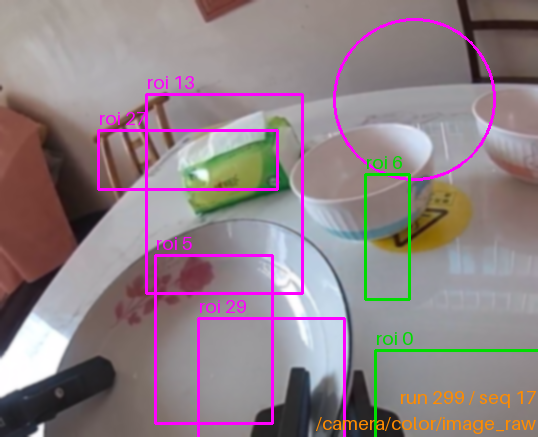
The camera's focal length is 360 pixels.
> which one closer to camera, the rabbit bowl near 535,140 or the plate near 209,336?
plate
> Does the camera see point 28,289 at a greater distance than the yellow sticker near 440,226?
yes
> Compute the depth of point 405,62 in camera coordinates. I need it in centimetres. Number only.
98.0
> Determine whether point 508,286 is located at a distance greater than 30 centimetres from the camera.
no
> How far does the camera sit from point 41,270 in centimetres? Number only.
186.7
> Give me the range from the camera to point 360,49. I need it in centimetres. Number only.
102.2
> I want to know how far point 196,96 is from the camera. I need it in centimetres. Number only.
143.3
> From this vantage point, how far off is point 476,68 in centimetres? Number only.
83.4
